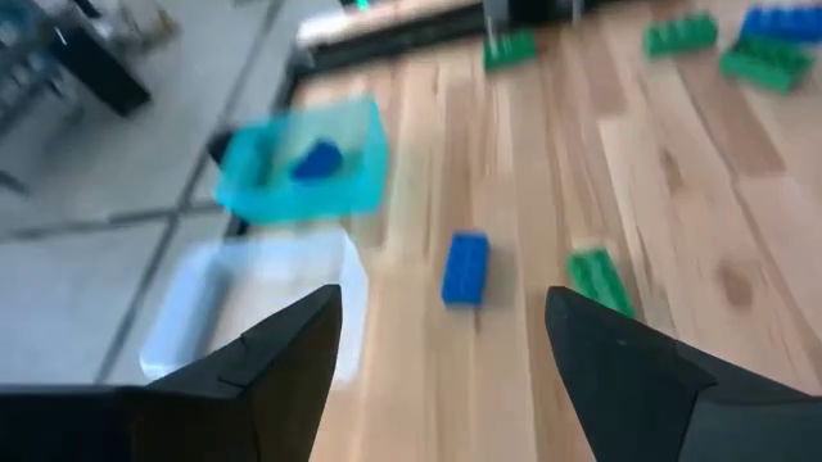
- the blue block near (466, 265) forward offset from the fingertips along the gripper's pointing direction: 23.2 cm
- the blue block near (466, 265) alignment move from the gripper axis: Right 3.4 cm; down 9.1 cm
